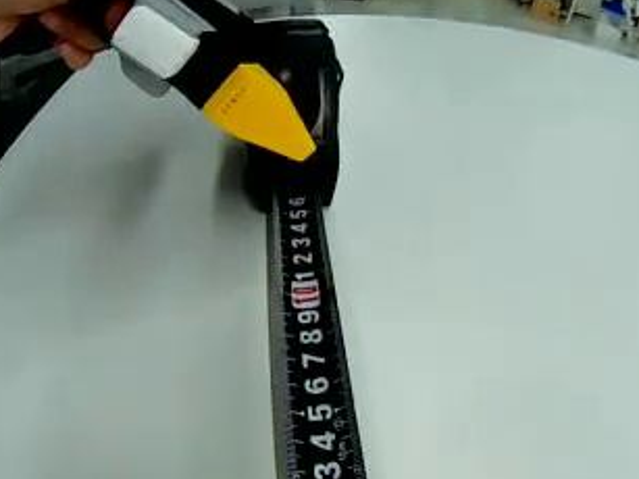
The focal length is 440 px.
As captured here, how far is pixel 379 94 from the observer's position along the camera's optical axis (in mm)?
341

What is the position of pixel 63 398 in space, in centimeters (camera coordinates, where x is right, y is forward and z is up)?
(-10.8, 15.2, -6.1)

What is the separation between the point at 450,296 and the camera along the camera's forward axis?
187 mm

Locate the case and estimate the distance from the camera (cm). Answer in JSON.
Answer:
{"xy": [298, 69], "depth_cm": 19.9}

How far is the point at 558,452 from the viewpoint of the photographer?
13.2 centimetres

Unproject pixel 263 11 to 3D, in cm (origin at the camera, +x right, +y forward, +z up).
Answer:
(-15.6, 109.2, 63.3)

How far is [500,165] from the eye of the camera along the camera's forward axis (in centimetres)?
26.6

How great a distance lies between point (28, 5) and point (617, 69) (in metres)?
0.646

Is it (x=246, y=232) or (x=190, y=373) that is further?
(x=246, y=232)

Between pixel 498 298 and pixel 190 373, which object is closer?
pixel 190 373

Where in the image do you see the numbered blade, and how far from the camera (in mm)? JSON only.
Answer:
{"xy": [315, 396], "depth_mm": 132}

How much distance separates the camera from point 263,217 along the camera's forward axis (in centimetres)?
22.8

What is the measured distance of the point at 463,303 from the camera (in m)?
0.184

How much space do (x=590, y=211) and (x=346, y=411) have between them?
20.4cm

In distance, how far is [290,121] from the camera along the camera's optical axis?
18.8cm

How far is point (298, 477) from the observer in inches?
4.39

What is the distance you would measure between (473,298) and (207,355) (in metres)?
0.117

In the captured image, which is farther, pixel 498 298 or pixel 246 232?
pixel 246 232

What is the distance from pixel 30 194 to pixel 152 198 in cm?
11.1
